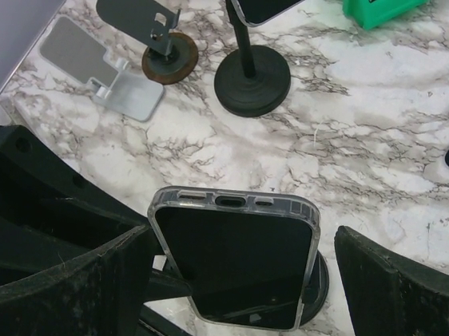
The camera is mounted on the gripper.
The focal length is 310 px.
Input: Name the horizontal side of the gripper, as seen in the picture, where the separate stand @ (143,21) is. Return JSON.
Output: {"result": "left"}
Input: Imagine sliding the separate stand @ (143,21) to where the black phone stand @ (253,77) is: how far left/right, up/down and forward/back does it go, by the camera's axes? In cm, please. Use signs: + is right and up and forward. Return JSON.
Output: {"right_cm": 14.7, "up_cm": -6.6, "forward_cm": 2.7}
